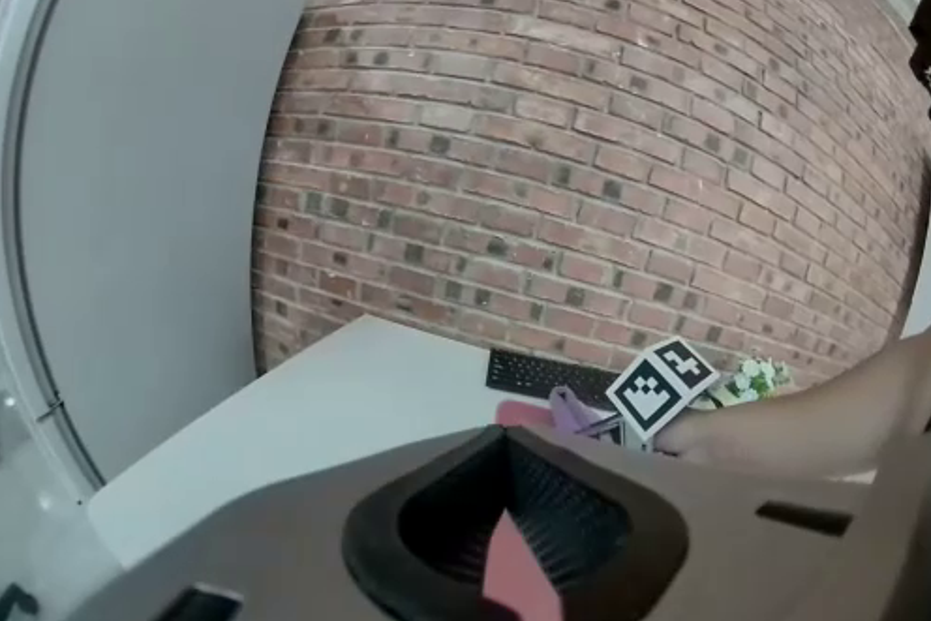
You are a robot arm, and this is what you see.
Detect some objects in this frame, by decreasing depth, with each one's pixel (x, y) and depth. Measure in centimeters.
1. black keyboard: [513, 372]; 51.9 cm
2. purple cloth: [571, 415]; 36.2 cm

